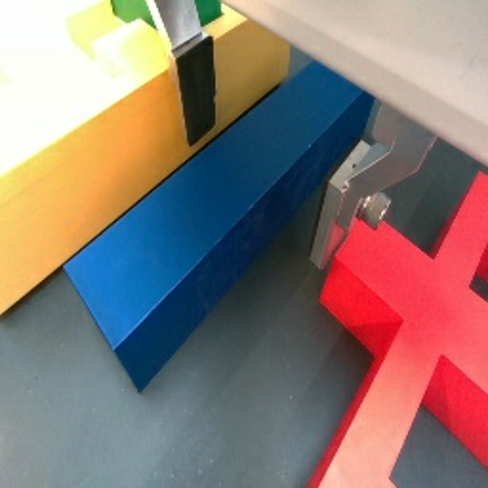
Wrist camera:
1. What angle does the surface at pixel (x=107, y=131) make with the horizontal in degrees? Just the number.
88
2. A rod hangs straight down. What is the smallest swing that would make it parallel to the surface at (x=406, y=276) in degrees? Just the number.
90
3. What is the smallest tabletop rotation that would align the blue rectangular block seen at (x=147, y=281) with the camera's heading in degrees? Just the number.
41
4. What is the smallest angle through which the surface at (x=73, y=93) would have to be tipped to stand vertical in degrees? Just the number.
86
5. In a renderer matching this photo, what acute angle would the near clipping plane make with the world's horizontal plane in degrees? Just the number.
37
